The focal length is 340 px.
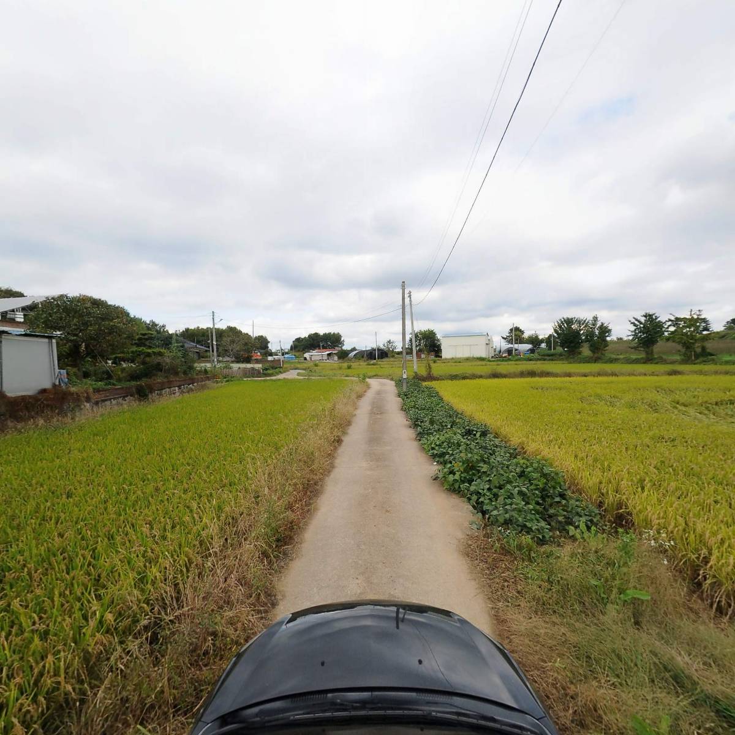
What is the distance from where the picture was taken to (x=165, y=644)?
228cm

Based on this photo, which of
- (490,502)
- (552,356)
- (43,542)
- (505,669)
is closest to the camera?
(505,669)

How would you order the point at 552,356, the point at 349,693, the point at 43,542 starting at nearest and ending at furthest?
the point at 349,693 < the point at 43,542 < the point at 552,356

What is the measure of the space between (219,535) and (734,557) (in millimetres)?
4521

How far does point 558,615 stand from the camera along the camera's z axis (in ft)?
8.53

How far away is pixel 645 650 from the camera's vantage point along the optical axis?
82.4 inches

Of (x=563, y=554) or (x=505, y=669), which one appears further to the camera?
(x=563, y=554)

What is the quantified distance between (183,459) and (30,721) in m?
4.38

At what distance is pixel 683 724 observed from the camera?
5.39 ft

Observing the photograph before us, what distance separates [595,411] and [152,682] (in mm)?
11933

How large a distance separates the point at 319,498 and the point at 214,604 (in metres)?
3.03

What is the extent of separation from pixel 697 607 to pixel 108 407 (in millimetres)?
14795

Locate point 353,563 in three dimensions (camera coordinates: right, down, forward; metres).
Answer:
(-0.15, 2.10, 3.65)

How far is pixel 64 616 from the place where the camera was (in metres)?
2.19

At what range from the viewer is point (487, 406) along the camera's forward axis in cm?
1182

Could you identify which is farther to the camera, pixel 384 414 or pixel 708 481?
pixel 384 414

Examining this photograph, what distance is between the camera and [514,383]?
72.9 feet

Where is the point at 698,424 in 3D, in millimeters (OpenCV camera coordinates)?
(8732, 1494, 8969)

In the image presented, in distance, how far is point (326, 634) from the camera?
63.8 inches

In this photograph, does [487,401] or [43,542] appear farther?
[487,401]

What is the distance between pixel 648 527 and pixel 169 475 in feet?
19.8

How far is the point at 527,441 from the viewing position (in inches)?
267

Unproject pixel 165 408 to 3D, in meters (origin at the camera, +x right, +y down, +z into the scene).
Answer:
(-7.30, 1.47, 12.26)
